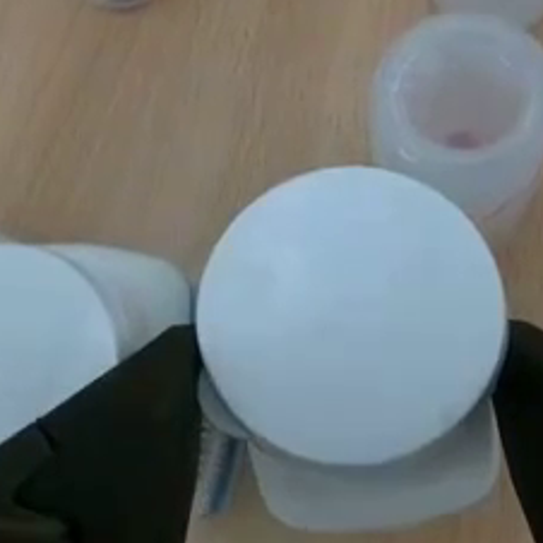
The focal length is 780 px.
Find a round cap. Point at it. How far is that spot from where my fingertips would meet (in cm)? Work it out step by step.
Where the fingertips would meet: at (346, 361), depth ≈ 11.0 cm
Round cap: at (349, 296), depth ≈ 9.8 cm
Forward = object depth - fingertip depth = 9.8 - 11.0 = -1.2 cm
Right of the fingertips ≈ -0.1 cm
Down from the fingertips ≈ -1.0 cm
Total distance = √(forward² + right² + down²) = √((-1.2)² + (-0.1)² + (-1.0)²) = 1.6 cm
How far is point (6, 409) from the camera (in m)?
0.106
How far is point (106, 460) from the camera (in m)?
0.068
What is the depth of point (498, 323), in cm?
9.6
